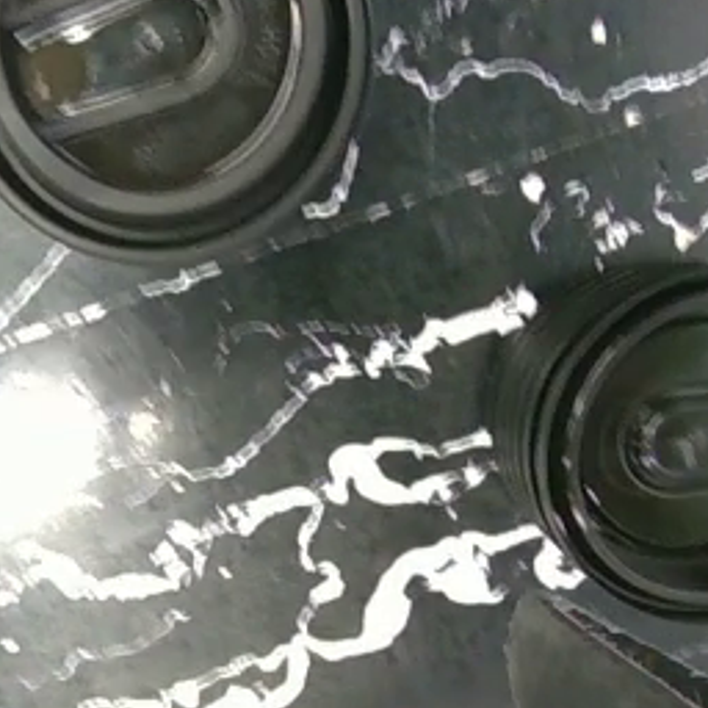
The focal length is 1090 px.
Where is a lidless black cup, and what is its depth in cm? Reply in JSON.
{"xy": [698, 418], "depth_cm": 28.0}
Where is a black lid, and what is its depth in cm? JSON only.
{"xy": [156, 23], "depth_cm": 21.9}
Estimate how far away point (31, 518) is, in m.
0.348
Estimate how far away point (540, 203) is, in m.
0.331
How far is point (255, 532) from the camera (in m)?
0.348
